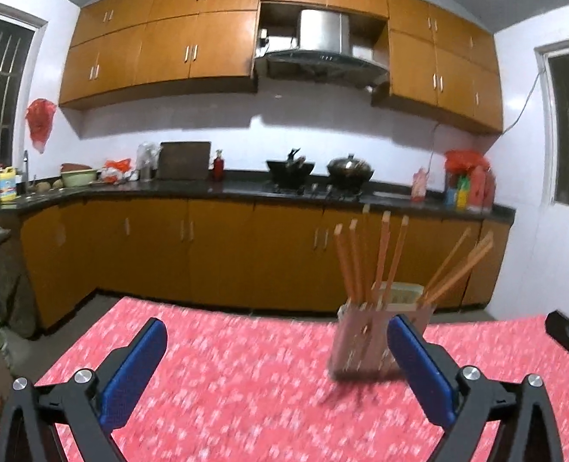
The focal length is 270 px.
Where along the depth axis is the spot at pixel [387, 370], counting from the camera (m)?
Measured from the camera, the spot at pixel [387, 370] is 0.35 m away.
distance from camera to the spot at pixel [253, 198] (m)?
From where the picture was taken, the spot at pixel [253, 198] is about 1.41 m away.
Depth comparison between the spot at pixel [228, 209] and the spot at pixel [110, 181]: which is farther?
Between the spot at pixel [228, 209] and the spot at pixel [110, 181], the one lying at greater depth is the spot at pixel [110, 181].
2.3 m — is the spot at pixel [59, 301] closer than that to the camera?
yes
Checking: how far is the spot at pixel [59, 301] from the spot at pixel [228, 209] (m)?
The Euclidean distance from the spot at pixel [59, 301] to the spot at pixel [228, 209] measures 1.19 m.
The spot at pixel [318, 51]: less than 2 m from camera?
yes
From the camera, how far is the spot at pixel [51, 202] (m)?
Measured from the camera, the spot at pixel [51, 202] is 1.03 m away.
